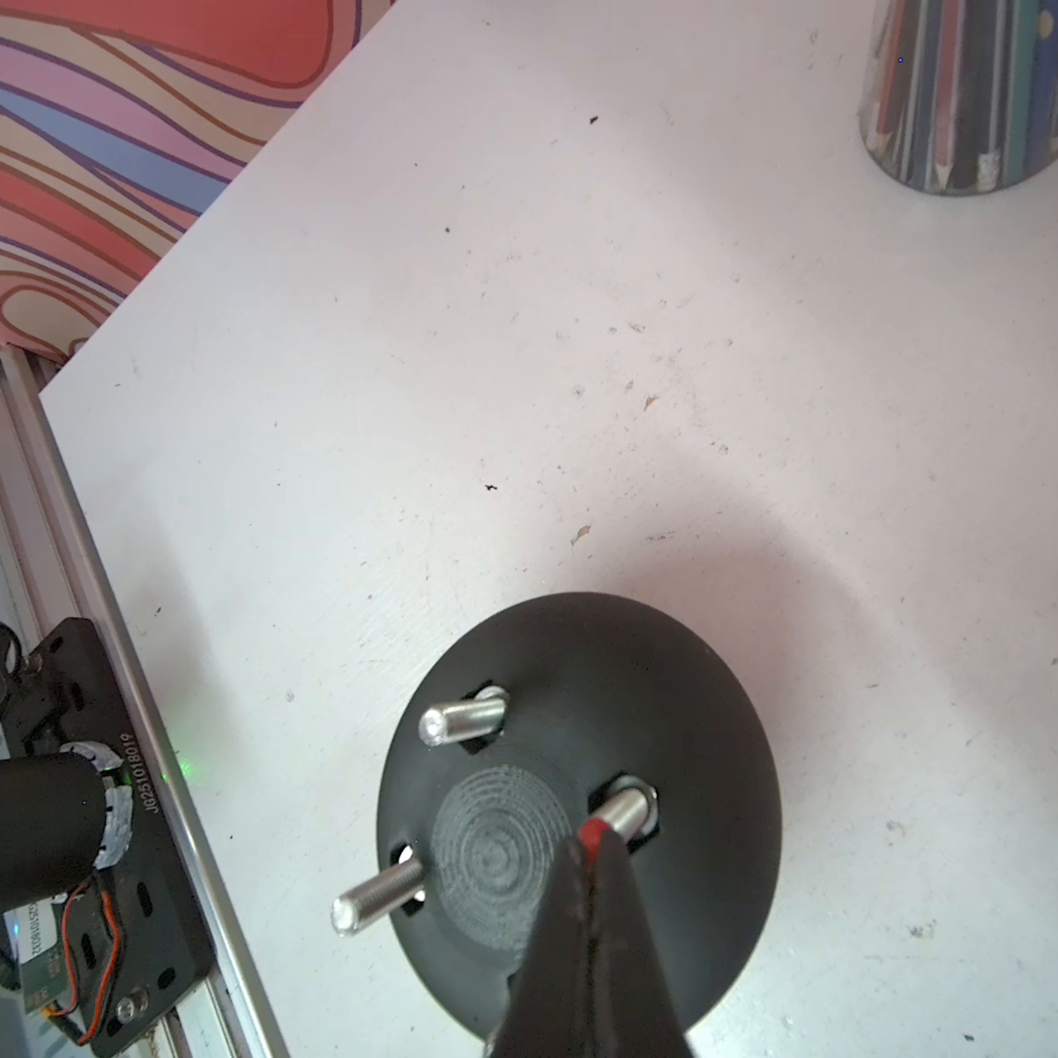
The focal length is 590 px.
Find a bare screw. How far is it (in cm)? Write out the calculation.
Location: (458, 721)
Edges: (420, 733), (508, 703)
Apparent size = √((508 − 420)² + (733 − 703)²) = 93 px
Physical size ≈ 2.1 cm
Depth = focal length × physical size ÷ apparent size = 590 × 2.1 ÷ 93 = 13.3 cm
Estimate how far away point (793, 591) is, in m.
0.237
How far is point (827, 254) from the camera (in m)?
0.261
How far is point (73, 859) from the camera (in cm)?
26.7
